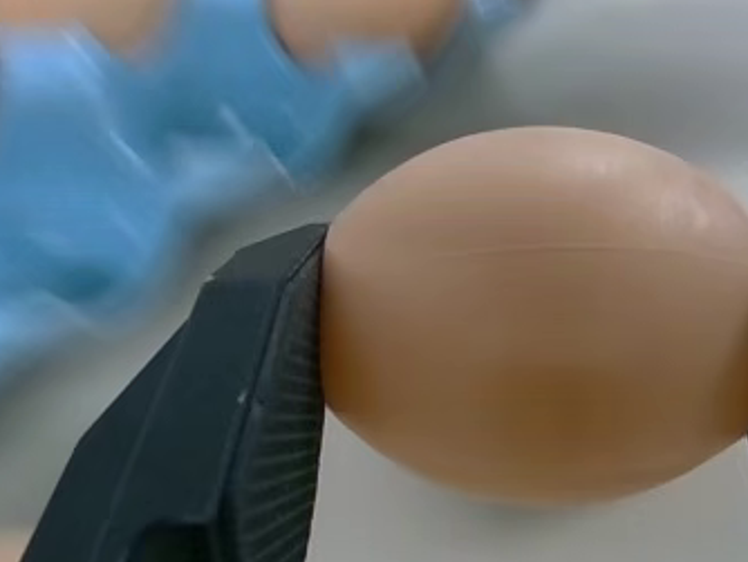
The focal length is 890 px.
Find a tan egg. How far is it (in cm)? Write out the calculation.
Location: (536, 307)
Endpoints: (544, 126), (544, 502)
Size in the image = 502 − 126 = 376 px
Real size ≈ 3.8 cm
Distance from the camera = focal length × real size ÷ size in the image = 890 × 3.8 ÷ 376 = 9.0 cm
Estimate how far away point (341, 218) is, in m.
0.097
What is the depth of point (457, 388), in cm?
8.4
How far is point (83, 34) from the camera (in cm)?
18.3
